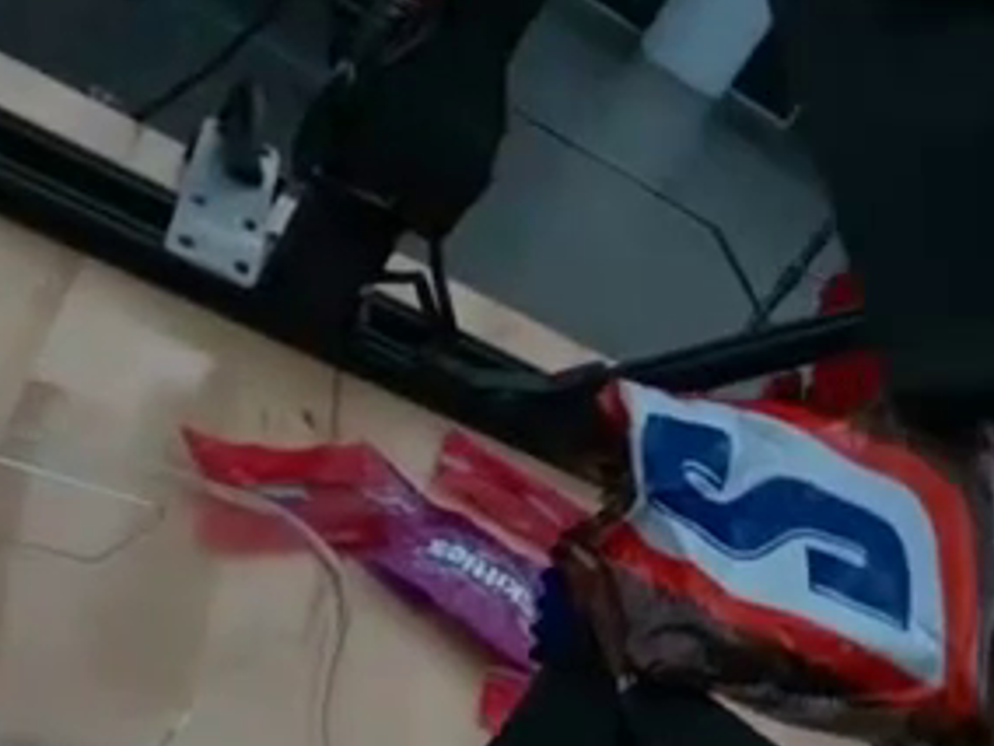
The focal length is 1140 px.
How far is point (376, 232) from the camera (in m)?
0.584
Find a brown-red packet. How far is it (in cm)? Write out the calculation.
Location: (817, 562)
Opposite edges: (797, 724), (834, 421)
Size in the image = √((834 - 797)² + (724 - 421)²) = 305 px
Physical size ≈ 2.8 cm
Distance = focal length · physical size / size in the image = 1140 · 2.8 / 305 = 10.5 cm
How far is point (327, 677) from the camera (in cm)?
43.6
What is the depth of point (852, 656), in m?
0.097
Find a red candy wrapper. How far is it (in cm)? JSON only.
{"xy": [421, 548], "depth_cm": 51.2}
